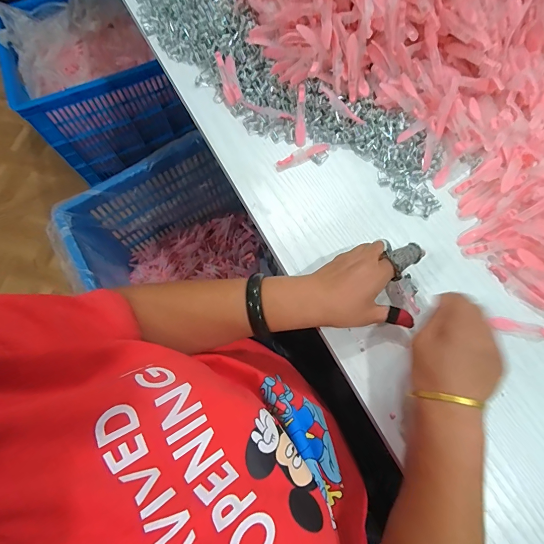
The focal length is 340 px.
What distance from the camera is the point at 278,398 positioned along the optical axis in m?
0.347

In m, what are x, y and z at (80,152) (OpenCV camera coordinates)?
(-0.678, -0.422, 1.217)

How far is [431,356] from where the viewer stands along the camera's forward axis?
301 mm

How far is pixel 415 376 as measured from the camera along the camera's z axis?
0.308 meters

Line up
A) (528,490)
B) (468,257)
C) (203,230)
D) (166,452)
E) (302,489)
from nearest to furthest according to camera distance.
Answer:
(166,452)
(302,489)
(528,490)
(468,257)
(203,230)

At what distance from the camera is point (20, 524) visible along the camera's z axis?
16.5 centimetres

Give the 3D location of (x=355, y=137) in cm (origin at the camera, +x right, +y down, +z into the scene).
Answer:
(11.5, -18.4, 46.8)

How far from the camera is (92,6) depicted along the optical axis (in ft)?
3.866

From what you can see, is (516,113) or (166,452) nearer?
(166,452)

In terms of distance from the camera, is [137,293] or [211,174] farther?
[211,174]

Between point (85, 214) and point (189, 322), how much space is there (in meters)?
0.717

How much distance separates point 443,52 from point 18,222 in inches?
63.41

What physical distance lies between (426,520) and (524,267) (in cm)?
28.4

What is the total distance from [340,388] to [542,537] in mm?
270

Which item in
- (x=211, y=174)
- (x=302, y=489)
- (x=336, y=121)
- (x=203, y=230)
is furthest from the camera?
(x=203, y=230)

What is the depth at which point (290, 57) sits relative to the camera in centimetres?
47.2

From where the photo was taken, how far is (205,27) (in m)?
0.531

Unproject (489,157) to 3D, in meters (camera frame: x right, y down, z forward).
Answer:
(0.285, -0.149, 0.443)

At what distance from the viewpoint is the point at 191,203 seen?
3.708 feet

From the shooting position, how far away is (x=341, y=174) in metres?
0.464

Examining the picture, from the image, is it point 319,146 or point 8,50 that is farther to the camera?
point 8,50

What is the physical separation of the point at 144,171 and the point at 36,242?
87.3cm

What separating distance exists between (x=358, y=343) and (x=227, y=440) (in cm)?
18.3
